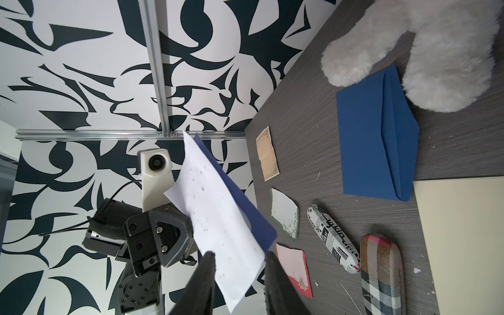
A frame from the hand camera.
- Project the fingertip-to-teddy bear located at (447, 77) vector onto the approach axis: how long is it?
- 0.150 m
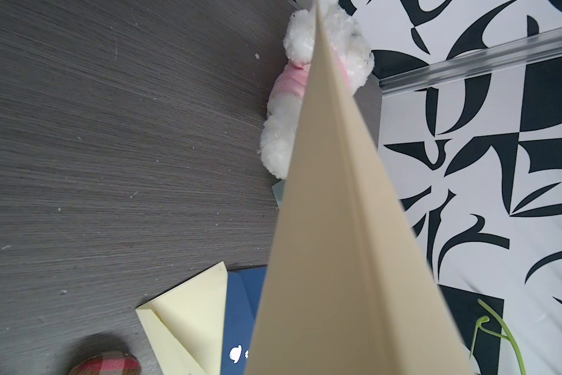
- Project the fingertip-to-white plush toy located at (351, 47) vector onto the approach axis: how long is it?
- 0.368 m
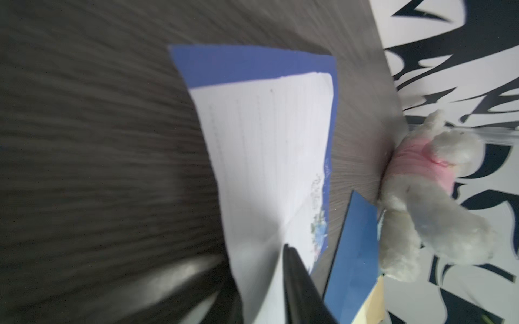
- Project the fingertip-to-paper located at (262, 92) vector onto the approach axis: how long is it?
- 0.014 m
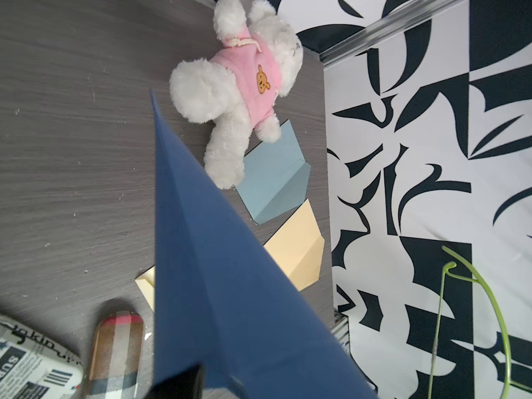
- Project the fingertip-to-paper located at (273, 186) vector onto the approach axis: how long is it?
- 0.424 m
